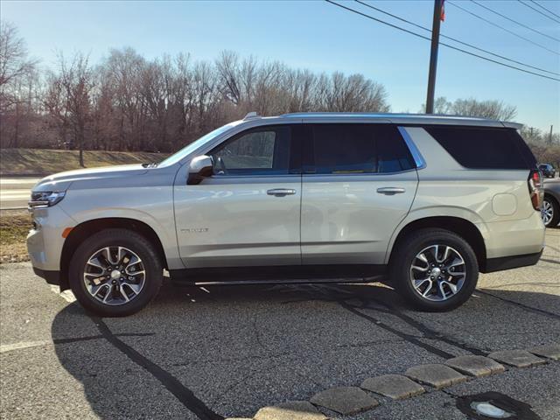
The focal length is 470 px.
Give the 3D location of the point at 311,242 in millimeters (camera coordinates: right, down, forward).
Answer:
(326, 335, 4777)

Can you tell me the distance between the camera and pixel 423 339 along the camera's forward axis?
4230mm

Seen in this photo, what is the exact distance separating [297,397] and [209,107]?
219ft

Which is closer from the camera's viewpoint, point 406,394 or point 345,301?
point 406,394

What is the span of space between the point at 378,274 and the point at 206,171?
209 centimetres

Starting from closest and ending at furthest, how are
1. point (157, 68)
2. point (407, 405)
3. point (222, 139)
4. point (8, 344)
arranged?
point (407, 405), point (8, 344), point (222, 139), point (157, 68)

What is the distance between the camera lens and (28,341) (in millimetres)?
4133

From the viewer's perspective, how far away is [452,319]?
4.78 meters

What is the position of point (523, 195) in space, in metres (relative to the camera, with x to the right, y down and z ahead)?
(2.63, -0.16, 5.05)

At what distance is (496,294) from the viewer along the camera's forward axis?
5.74m

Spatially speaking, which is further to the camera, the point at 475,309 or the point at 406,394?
the point at 475,309

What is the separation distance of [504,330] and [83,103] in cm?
3723

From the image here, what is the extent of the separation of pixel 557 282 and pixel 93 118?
3991 cm

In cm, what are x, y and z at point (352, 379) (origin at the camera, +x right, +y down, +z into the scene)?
(53, 123, 340)

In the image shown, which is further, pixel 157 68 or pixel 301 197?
pixel 157 68

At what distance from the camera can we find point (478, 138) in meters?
5.12

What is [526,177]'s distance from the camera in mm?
5059

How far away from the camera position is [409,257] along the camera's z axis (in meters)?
4.86

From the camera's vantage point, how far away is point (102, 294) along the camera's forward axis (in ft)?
15.3

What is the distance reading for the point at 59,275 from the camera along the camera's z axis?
462 centimetres

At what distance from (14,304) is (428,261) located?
4.52 m

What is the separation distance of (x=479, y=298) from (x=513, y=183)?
144 centimetres

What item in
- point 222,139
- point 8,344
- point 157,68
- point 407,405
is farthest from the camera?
point 157,68
